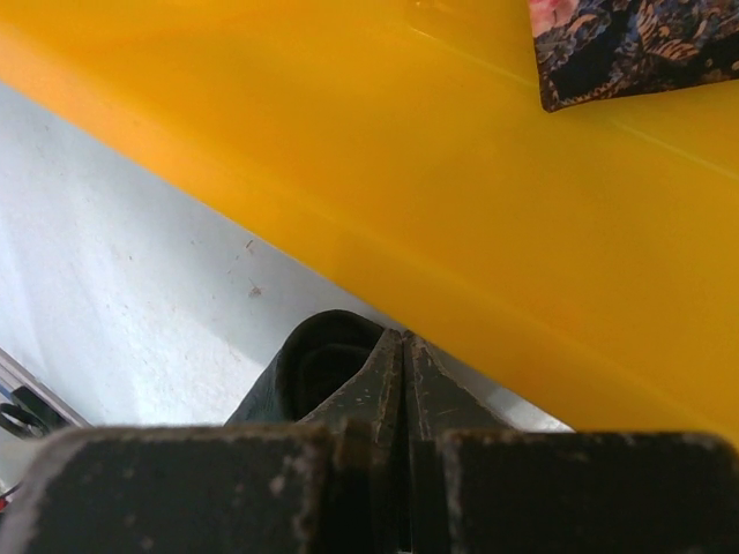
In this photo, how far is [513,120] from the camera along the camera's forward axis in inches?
3.18

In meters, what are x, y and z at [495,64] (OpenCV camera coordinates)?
(0.024, -0.041, 0.093)

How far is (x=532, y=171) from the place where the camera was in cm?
7.1

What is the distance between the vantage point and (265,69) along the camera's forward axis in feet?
0.25

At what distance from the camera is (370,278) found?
0.06 m

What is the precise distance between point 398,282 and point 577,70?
5.4cm

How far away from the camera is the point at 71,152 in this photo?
0.20 meters

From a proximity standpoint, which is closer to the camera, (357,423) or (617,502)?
(617,502)

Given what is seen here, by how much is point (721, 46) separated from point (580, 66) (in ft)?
0.07

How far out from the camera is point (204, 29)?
0.08 m

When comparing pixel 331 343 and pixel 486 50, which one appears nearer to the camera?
pixel 486 50

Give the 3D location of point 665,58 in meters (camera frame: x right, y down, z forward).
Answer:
(0.048, -0.035, 0.076)

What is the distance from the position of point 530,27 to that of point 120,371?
285mm

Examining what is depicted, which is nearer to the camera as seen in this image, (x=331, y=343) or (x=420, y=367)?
(x=420, y=367)

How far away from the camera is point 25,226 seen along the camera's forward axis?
0.871ft

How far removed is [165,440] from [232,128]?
0.148ft

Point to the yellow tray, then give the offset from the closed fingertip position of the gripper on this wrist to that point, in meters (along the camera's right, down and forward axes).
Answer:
(604,231), offset (0.022, -0.024, -0.084)

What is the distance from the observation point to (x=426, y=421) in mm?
78
